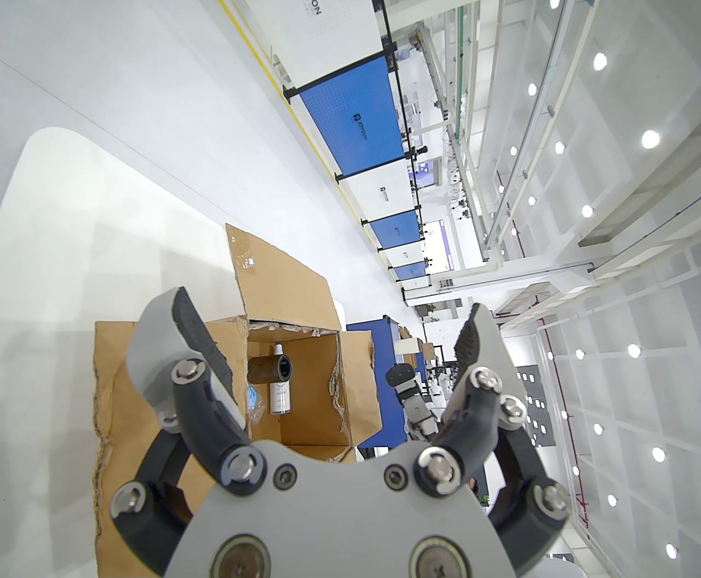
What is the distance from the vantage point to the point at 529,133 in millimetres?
4213

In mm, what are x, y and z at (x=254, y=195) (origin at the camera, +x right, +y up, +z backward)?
(-613, 717, -1851)

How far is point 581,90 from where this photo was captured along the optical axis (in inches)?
173.63

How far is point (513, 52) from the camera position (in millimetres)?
4965

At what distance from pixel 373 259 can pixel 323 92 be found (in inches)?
120.94

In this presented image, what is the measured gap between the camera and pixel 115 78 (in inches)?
39.48

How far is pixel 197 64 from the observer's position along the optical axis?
1.485 meters

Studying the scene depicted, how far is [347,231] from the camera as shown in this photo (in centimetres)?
386.1

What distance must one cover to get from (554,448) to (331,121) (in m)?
10.654

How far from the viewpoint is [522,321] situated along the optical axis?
835.1 cm

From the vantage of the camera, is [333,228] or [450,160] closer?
[333,228]

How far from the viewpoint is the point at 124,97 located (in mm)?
1038

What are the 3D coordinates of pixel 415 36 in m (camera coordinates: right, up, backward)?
(1.556, 5.383, -5.117)

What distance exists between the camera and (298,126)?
9.304ft

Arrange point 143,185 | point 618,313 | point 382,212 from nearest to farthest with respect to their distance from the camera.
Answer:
point 143,185
point 382,212
point 618,313

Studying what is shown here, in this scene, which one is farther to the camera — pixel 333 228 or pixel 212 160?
pixel 333 228

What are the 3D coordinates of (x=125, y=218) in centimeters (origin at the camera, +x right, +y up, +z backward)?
(-27.8, 10.0, -32.5)

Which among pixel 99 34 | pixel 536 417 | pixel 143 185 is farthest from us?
pixel 536 417

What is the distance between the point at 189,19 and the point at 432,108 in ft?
20.995

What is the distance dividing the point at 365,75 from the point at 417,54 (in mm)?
4341

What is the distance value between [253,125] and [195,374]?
2.407 meters

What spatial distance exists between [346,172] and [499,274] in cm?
525.0

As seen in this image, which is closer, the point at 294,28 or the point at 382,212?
the point at 294,28
